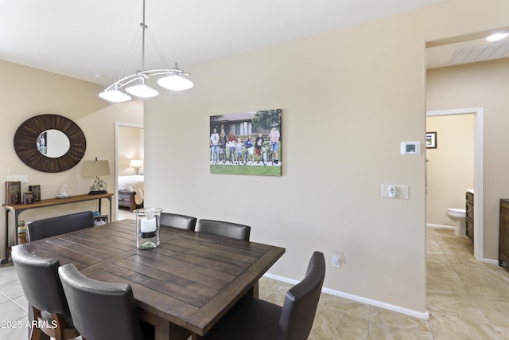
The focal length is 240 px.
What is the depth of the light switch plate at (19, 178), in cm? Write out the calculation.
Edges: (6, 179), (28, 179)
Real span ≈ 31.2 cm
Span in the image = 28 - 6 = 22 px
Depth = focal length · real span / span in the image = 240 · 31.2 / 22 = 340.4 cm
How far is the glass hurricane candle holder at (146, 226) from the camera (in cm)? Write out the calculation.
Edges: (148, 208), (150, 248)
Real span ≈ 29.3 cm
Span in the image = √((150 - 148)² + (248 - 208)²) = 40 px
Depth = focal length · real span / span in the image = 240 · 29.3 / 40 = 175.8 cm
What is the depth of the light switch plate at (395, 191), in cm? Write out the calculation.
Edges: (381, 191), (409, 192)
Real span ≈ 25.4 cm
Span in the image = √((409 - 381)² + (192 - 191)²) = 28 px
Depth = focal length · real span / span in the image = 240 · 25.4 / 28 = 217.7 cm
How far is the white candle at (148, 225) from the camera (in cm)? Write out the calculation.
Edges: (140, 224), (156, 224)
Real span ≈ 11.7 cm
Span in the image = 156 - 140 = 16 px
Depth = focal length · real span / span in the image = 240 · 11.7 / 16 = 175.5 cm
